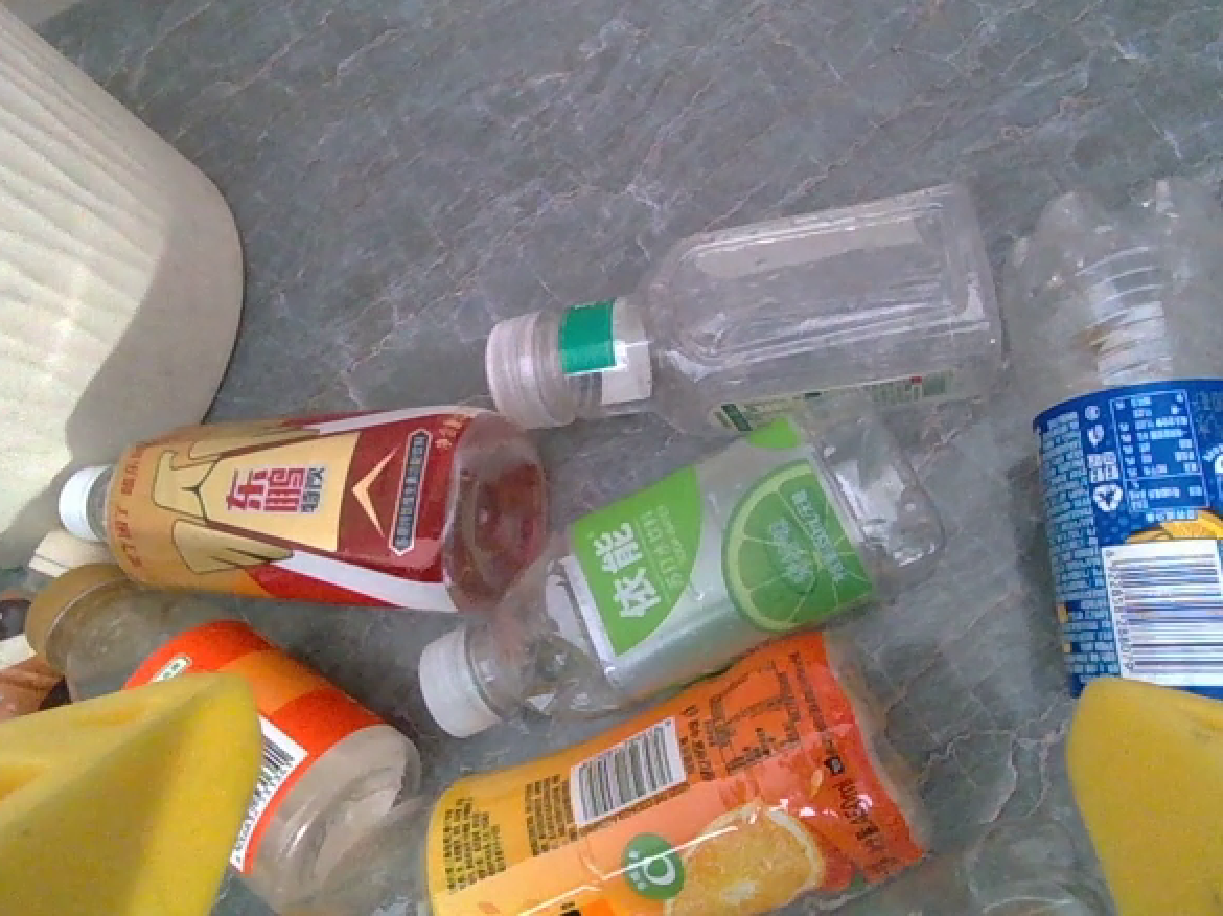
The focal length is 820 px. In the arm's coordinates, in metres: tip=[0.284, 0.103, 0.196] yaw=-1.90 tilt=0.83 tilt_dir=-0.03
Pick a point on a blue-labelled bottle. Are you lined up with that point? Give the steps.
Blue-labelled bottle: pixel (1165, 540)
Spot straight below the gripper: (814, 697)
Error right in the picture ~ 0.085 m
Error up in the picture ~ 0.035 m
Picture right, in the arm's axes = (cos(yaw), sin(yaw)) = (cos(-1.90), sin(-1.90)) = (-0.323, -0.946)
Picture up, in the arm's axes = (-sin(yaw), cos(yaw)) = (0.946, -0.323)
Move = error right * picture right + error up * picture up = 0.085 * (-0.323, -0.946) + 0.035 * (0.946, -0.323) = (0.006, -0.092) m
Target = tip + move = (0.284, 0.103) + (0.006, -0.092) = (0.290, 0.011) m
Distance to move = sqrt(0.006**2 + (-0.092)**2) = 0.092 m
Lined up (within 0.02 m)? 0.092 >= 0.02, so no
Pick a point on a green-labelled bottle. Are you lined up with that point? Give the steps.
Green-labelled bottle: pixel (697, 580)
Spot straight below the gripper: (814, 697)
Error right in the picture ~ -0.031 m
Error up in the picture ~ 0.031 m
Picture right, in the arm's axes = (cos(yaw), sin(yaw)) = (cos(-1.90), sin(-1.90)) = (-0.323, -0.946)
Picture up, in the arm's axes = (-sin(yaw), cos(yaw)) = (0.946, -0.323)
Move = error right * picture right + error up * picture up = -0.031 * (-0.323, -0.946) + 0.031 * (0.946, -0.323) = (0.039, 0.019) m
Target = tip + move = (0.284, 0.103) + (0.039, 0.019) = (0.323, 0.122) m
Distance to move = sqrt(0.039**2 + 0.019**2) = 0.043 m
Lined up (within 0.02 m)? 0.043 >= 0.02, so no
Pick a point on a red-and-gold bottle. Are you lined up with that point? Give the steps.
Red-and-gold bottle: pixel (300, 509)
Spot straight below the gripper: (814, 697)
Error right in the picture ~ -0.156 m
Error up in the picture ~ 0.054 m
Picture right, in the arm's axes = (cos(yaw), sin(yaw)) = (cos(-1.90), sin(-1.90)) = (-0.323, -0.946)
Picture up, in the arm's axes = (-sin(yaw), cos(yaw)) = (0.946, -0.323)
Move = error right * picture right + error up * picture up = -0.156 * (-0.323, -0.946) + 0.054 * (0.946, -0.323) = (0.101, 0.130) m
Target = tip + move = (0.284, 0.103) + (0.101, 0.130) = (0.385, 0.233) m
Distance to move = sqrt(0.101**2 + 0.130**2) = 0.165 m
Lined up (within 0.02 m)? 0.165 >= 0.02, so no
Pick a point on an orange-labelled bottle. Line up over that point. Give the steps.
Orange-labelled bottle: pixel (678, 810)
Spot straight below the gripper: (814, 697)
Error right in the picture ~ -0.035 m
Error up in the picture ~ -0.027 m
Picture right, in the arm's axes = (cos(yaw), sin(yaw)) = (cos(-1.90), sin(-1.90)) = (-0.323, -0.946)
Picture up, in the arm's axes = (-sin(yaw), cos(yaw)) = (0.946, -0.323)
Move = error right * picture right + error up * picture up = -0.035 * (-0.323, -0.946) + (-0.027) * (0.946, -0.323) = (-0.014, 0.042) m
Target = tip + move = (0.284, 0.103) + (-0.014, 0.042) = (0.270, 0.145) m
Distance to move = sqrt((-0.014)**2 + 0.042**2) = 0.044 m
Lined up to begin with (within 0.02 m)? 0.044 >= 0.02, so no
